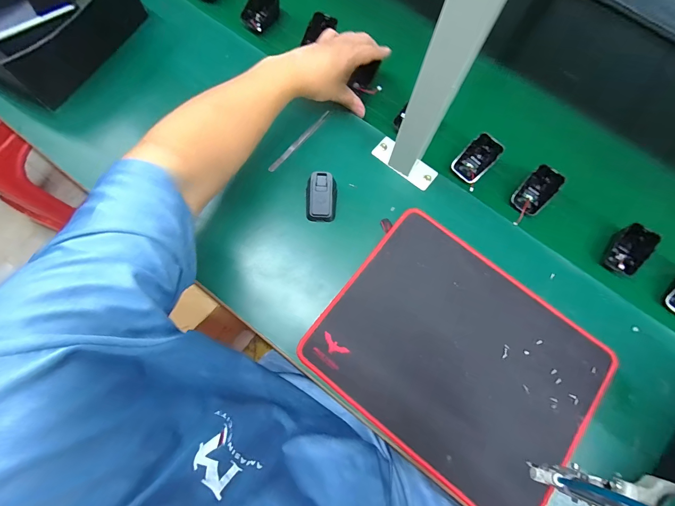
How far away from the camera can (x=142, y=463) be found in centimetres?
19.2

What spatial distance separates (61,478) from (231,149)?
0.327m

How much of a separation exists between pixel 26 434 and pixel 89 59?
56.6 cm

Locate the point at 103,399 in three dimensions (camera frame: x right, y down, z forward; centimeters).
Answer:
(-13.6, 8.6, 18.8)

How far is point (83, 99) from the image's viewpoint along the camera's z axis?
0.509 m

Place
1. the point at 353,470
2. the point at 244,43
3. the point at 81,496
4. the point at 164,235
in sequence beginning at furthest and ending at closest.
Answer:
1. the point at 244,43
2. the point at 353,470
3. the point at 164,235
4. the point at 81,496

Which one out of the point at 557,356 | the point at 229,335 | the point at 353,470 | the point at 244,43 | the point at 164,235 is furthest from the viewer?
the point at 229,335

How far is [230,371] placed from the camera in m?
0.365

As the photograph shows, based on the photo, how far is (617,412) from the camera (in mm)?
406

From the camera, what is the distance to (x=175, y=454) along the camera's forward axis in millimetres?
215

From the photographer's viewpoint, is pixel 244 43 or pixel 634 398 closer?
pixel 634 398

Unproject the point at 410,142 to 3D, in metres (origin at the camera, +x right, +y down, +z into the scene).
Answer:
(0.093, -0.140, 0.408)

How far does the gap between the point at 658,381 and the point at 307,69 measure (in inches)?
23.86

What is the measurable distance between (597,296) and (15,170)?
130.4 centimetres

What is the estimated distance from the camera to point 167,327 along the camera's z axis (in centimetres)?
26.6

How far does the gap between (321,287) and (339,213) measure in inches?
4.52

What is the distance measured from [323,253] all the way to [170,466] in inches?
11.95

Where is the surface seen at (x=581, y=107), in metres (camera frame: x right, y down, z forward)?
(0.691, -0.414, 0.913)

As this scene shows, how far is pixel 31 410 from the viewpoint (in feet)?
0.524

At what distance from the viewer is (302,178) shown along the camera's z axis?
48.7 centimetres

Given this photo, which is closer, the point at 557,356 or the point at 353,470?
the point at 353,470

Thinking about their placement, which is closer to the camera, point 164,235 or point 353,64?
point 164,235

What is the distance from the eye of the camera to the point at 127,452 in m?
0.187
